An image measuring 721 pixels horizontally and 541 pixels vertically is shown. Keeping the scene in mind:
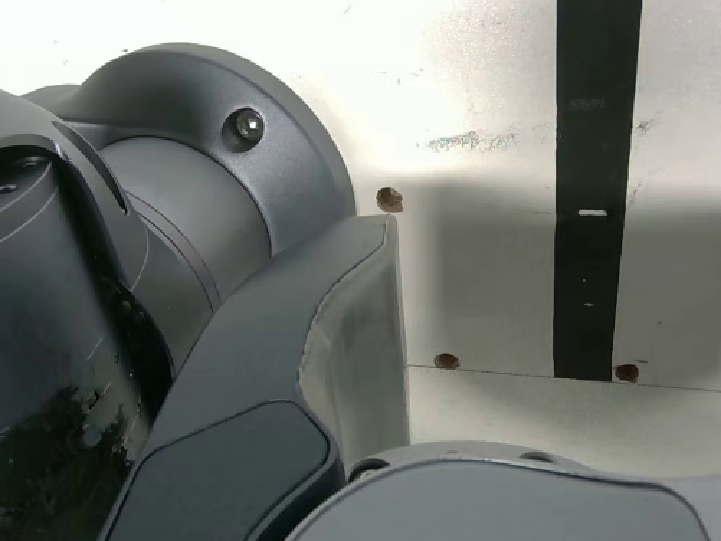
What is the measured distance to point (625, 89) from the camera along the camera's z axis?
0.470 ft

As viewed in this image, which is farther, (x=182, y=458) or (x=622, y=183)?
(x=622, y=183)

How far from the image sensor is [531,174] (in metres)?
0.164

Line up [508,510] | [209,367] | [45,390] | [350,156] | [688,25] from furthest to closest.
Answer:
[350,156] > [688,25] > [45,390] > [209,367] > [508,510]

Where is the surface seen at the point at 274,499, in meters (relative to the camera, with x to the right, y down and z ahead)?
(-0.010, 0.026, 0.064)

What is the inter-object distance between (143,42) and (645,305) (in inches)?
7.08

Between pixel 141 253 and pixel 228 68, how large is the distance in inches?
2.53

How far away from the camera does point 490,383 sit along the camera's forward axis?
215mm

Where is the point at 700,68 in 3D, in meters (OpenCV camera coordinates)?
(0.085, -0.051, 0.135)

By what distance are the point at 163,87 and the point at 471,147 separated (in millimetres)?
92

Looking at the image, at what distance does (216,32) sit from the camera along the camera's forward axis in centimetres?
16.9

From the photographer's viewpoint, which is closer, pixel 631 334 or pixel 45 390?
pixel 45 390

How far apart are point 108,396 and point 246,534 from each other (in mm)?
72

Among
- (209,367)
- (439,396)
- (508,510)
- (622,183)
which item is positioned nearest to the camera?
(508,510)

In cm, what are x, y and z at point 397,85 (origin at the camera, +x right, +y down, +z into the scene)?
(1.1, -5.3, 16.1)

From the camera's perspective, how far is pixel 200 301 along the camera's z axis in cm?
15.0

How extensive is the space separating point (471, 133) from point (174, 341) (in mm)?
99

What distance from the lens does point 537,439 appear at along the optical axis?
224 mm

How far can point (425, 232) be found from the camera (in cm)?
18.5

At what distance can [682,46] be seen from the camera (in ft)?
0.439

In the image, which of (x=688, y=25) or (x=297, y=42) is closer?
(x=688, y=25)

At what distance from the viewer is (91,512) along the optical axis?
0.120 metres

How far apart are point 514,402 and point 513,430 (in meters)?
0.017
